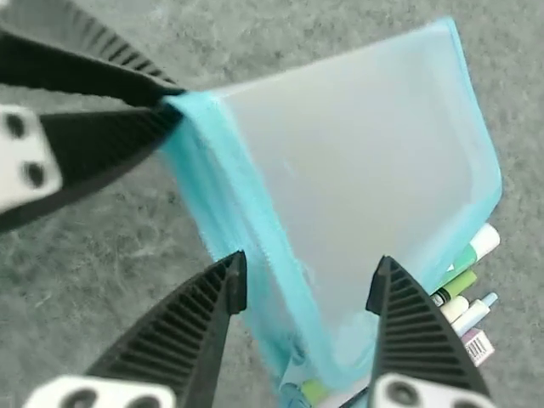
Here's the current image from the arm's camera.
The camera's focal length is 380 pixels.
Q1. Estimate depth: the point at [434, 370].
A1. 82mm

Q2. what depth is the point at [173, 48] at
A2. 224mm

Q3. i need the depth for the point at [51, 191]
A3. 105mm

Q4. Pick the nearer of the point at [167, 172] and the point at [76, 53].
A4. the point at [76, 53]

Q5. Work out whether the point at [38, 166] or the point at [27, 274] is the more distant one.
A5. the point at [27, 274]

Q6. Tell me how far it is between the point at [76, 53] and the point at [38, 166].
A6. 40mm

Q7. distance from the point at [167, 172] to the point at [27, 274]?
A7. 84mm

